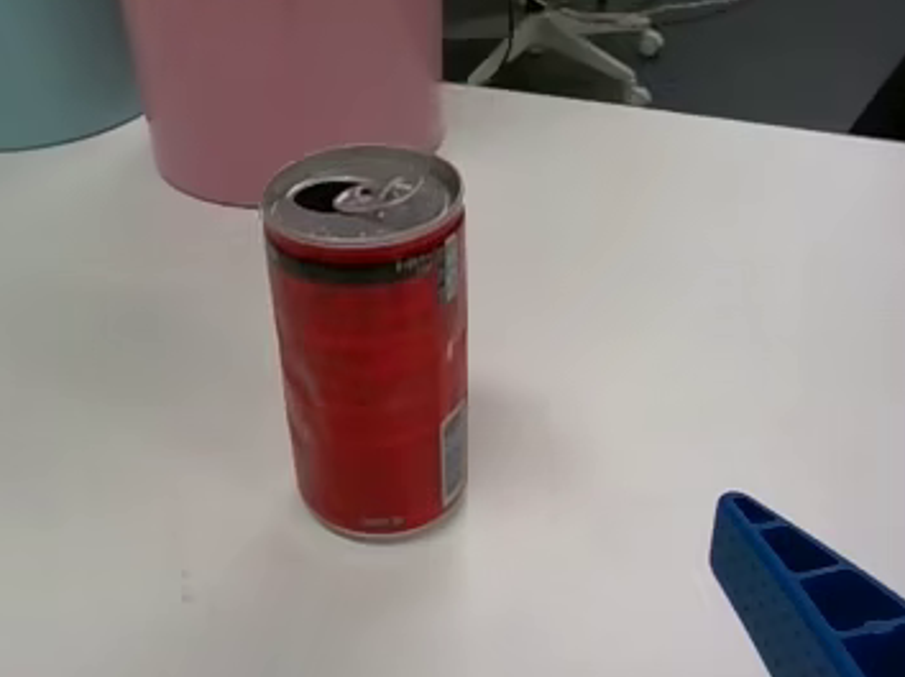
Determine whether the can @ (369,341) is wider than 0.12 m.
nope
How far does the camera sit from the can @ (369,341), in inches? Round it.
approximately 10 in
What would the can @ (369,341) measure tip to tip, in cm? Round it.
approximately 11 cm
